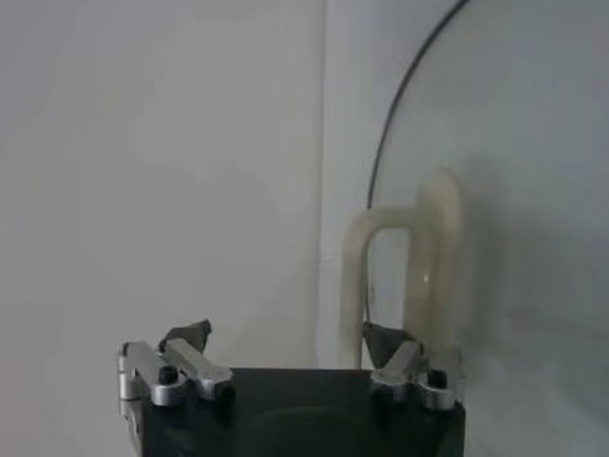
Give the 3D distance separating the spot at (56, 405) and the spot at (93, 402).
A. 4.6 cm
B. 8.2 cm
A. 4.6 cm
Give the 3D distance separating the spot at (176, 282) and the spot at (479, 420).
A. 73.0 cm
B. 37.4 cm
B. 37.4 cm
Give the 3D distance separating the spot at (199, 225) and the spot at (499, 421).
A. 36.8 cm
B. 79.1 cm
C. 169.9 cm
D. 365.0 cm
A. 36.8 cm
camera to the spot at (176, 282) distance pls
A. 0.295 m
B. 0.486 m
B. 0.486 m
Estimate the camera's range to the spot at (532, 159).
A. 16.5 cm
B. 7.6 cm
A. 16.5 cm
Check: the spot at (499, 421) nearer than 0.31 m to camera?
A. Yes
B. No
A. Yes
